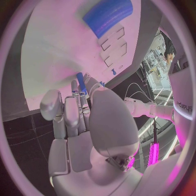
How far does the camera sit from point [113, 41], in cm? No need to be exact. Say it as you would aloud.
Eight centimetres.

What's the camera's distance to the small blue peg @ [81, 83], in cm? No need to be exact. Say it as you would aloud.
Thirteen centimetres.

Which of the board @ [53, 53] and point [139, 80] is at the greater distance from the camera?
Point [139, 80].

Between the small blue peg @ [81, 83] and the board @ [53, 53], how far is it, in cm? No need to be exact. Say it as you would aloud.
Eight centimetres.

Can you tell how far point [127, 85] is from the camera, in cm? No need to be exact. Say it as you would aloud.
Sixty-seven centimetres.

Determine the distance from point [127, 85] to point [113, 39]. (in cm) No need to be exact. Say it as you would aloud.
Seventy-one centimetres.

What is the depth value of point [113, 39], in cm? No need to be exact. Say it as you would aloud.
Eight centimetres.

